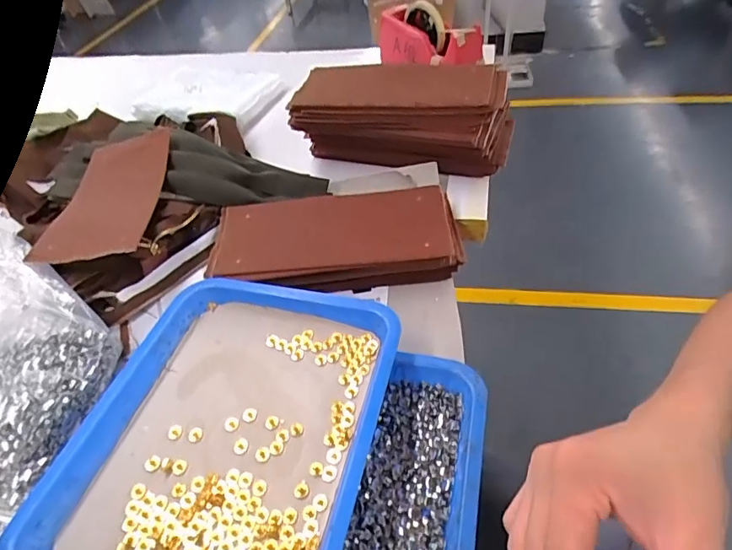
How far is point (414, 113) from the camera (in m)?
0.605
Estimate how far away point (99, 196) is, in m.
0.592
